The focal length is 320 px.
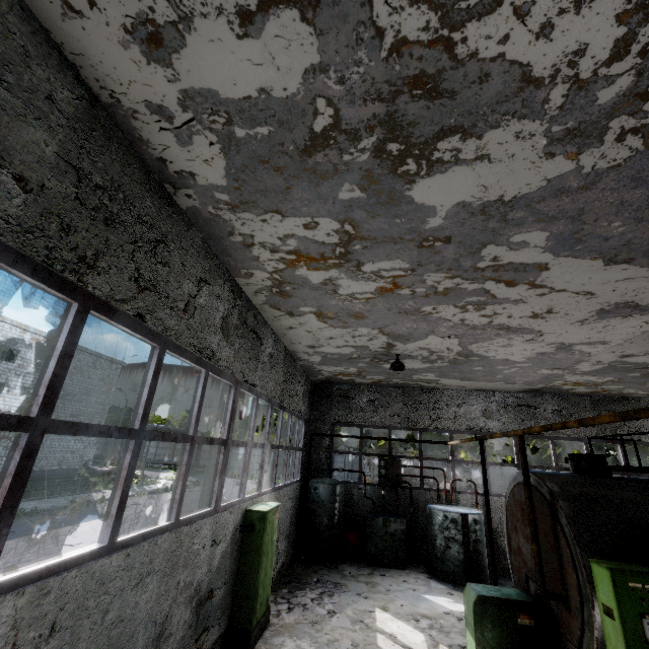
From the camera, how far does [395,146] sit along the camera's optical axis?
11.5 feet

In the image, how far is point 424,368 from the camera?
11.9 m

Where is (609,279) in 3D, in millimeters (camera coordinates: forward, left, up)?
(5594, -4921, 778)

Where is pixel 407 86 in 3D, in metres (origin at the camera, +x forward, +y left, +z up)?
(2.92, -0.74, 2.14)

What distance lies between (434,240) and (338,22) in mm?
3081

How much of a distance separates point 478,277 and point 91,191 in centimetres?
571

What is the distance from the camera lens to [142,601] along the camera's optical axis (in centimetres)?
400

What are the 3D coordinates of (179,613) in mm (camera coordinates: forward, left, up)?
(4820, 2147, -4286)

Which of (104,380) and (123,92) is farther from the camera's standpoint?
(104,380)

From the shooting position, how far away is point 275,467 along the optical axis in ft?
32.3

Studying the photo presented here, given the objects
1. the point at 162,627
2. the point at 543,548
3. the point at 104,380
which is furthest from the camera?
the point at 104,380

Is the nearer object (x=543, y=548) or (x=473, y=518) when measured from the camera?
(x=543, y=548)

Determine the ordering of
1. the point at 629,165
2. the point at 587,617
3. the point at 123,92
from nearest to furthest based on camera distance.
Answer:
the point at 123,92
the point at 629,165
the point at 587,617

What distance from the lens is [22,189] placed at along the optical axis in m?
2.55

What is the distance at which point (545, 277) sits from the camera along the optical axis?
568cm

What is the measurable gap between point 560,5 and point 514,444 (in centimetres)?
1509

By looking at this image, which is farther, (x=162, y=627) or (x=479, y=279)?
(x=479, y=279)

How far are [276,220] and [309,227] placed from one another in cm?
50

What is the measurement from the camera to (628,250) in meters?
4.85

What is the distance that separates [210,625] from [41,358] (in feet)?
96.4

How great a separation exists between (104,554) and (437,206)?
18.4ft

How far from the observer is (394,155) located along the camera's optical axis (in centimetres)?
360

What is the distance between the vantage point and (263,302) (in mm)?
7504
